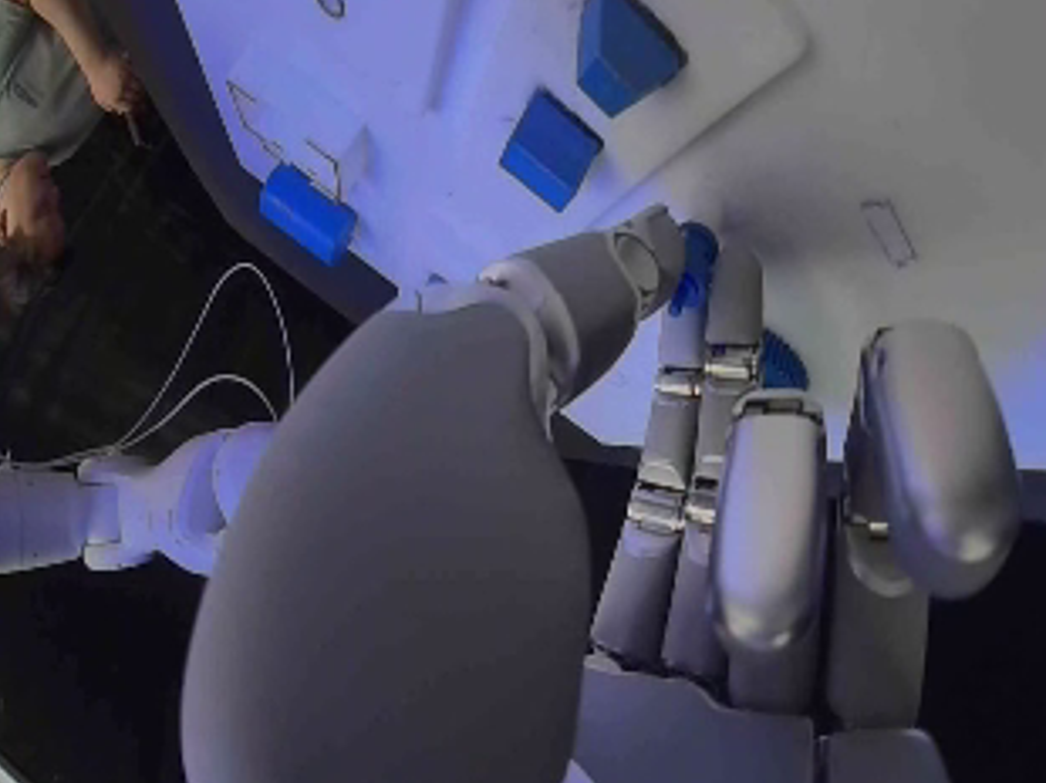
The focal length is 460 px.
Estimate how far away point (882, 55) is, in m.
0.067
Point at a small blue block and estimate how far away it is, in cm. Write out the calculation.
Location: (548, 150)
Edges: (513, 130), (586, 171)
Apparent size = √((586 − 513)² + (171 − 130)²) = 84 px
Physical size ≈ 2.1 cm
Depth = focal length × physical size / apparent size = 460 × 2.1 / 84 = 11.5 cm
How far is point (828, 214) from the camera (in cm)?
10.6
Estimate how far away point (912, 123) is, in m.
0.074
